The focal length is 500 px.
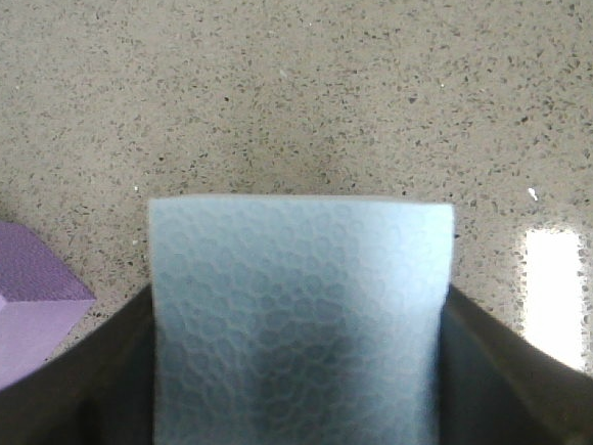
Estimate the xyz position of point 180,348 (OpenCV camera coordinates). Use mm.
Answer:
(-22, 24, 96)

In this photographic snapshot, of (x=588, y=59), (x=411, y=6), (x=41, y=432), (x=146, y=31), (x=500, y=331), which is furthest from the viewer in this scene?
(x=146, y=31)

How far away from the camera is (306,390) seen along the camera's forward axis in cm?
9.6

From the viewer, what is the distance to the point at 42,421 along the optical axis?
0.212 ft

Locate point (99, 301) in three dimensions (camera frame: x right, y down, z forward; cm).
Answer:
(-9.9, 3.9, 25.7)

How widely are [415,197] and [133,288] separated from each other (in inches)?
5.72

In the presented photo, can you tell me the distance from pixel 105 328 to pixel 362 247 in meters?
0.049

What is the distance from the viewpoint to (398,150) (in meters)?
0.236

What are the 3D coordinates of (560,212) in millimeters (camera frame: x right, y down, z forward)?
(114, -5, 218)

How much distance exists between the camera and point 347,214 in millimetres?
95

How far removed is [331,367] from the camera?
0.313 feet

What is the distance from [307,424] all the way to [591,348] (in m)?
0.164

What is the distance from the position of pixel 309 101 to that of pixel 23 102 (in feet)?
0.544

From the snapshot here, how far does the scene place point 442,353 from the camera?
101 millimetres

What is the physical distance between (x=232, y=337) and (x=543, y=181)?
17.8cm

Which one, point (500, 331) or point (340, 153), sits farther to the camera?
point (340, 153)

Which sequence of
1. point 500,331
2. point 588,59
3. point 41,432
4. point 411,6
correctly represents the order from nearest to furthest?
point 41,432
point 500,331
point 588,59
point 411,6

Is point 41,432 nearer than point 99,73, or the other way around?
point 41,432

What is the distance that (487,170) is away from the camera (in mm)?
226

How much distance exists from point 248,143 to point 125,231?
0.078 meters

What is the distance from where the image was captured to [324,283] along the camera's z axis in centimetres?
9.5

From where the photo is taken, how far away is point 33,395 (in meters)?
0.071

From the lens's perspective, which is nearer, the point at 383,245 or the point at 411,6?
the point at 383,245
